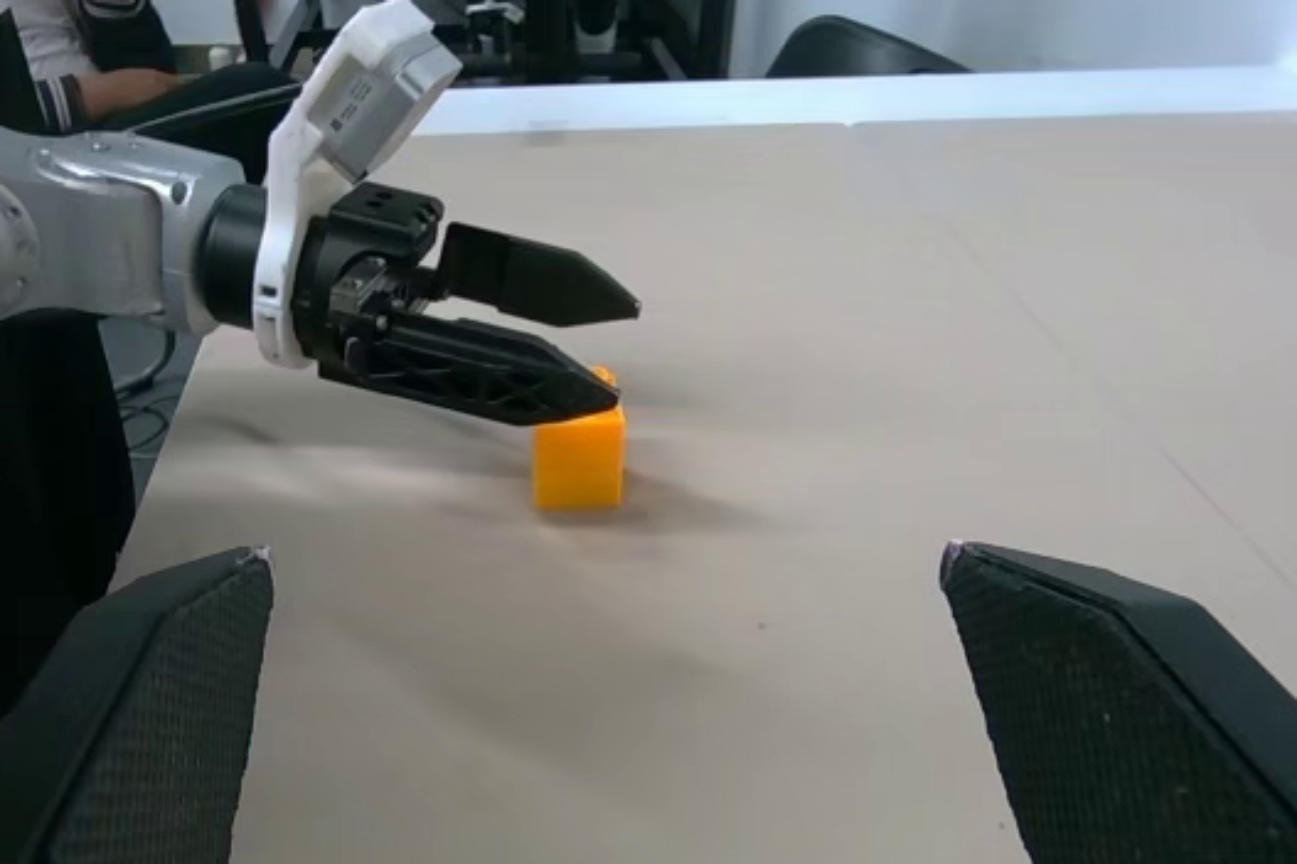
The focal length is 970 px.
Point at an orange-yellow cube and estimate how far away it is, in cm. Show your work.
Location: (574, 451)
Edge pixels: (535, 457), (623, 457)
Size in the image = 623 - 535 = 88 px
True size ≈ 2.9 cm
Distance from the camera = focal length · true size / size in the image = 970 · 2.9 / 88 = 32.0 cm
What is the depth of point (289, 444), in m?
0.376
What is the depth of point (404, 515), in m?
0.340
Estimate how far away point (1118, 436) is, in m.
0.367
